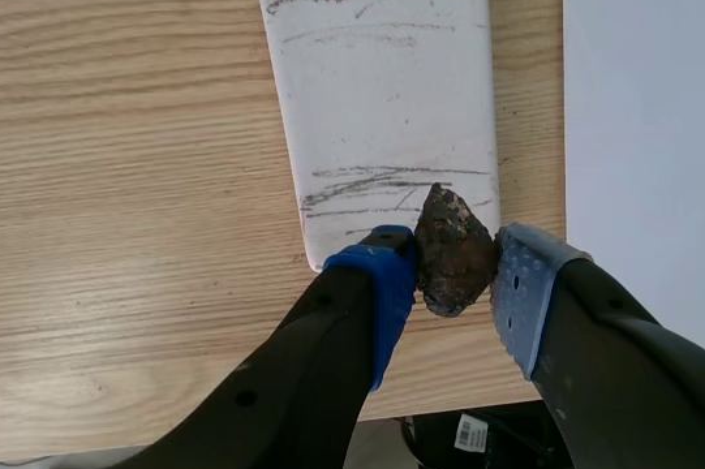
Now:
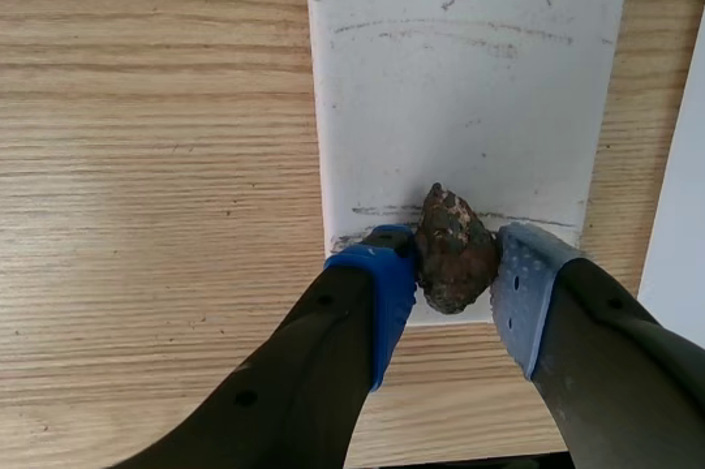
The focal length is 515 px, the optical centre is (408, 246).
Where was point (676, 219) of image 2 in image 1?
[587, 169]
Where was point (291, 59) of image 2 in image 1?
[262, 70]
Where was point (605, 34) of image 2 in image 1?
[478, 21]
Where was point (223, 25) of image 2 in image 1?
[212, 51]
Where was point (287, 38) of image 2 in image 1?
[257, 55]
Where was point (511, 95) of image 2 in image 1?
[417, 74]
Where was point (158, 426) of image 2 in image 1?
[187, 383]
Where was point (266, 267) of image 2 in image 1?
[260, 235]
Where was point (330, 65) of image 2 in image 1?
[282, 66]
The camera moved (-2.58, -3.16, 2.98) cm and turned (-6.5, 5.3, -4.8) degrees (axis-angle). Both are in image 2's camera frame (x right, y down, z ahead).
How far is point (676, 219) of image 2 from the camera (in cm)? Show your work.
In image 1: (587, 169)
Lens distortion: small
Without the rotation = (587, 169) rotated by (6.5, -5.3, 4.8) degrees = (547, 124)
Disparity in x = 547 - 676 = -129 px
Pixels from centre = 547 - 408 = 139 px
Depth = (focal length * move right - pixels from centre * move ahead) / disparity = (515 * (-2.58) - 139 * 2.98) / (-129) = (-1328.7 - 414.22) / (-129) = -1742.92 / (-129) = 13.5 cm
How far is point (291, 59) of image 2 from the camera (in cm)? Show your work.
In image 1: (262, 70)
Lens distortion: small
Without the rotation = (262, 70) rotated by (6.5, -5.3, 4.8) degrees = (220, -20)
Disparity in y = -20 - 59 = -79 px
Pixels from centre = -20 - 246 = -266 px
Depth = (focal length * move down - pixels from centre * move ahead) / disparity = (515 * (-3.16) - (-266) * 2.98) / (-79) = (-1627.4 - (-792.68)) / (-79) = -834.72 / (-79) = 10.6 cm
